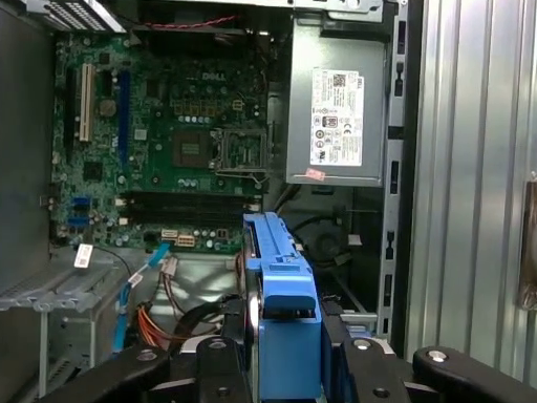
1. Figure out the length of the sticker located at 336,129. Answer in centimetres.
7.7 cm.
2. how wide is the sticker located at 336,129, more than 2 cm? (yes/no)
Yes.
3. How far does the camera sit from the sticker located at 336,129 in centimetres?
33.8 cm.
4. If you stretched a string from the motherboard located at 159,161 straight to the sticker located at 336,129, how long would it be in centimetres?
22.2 cm.
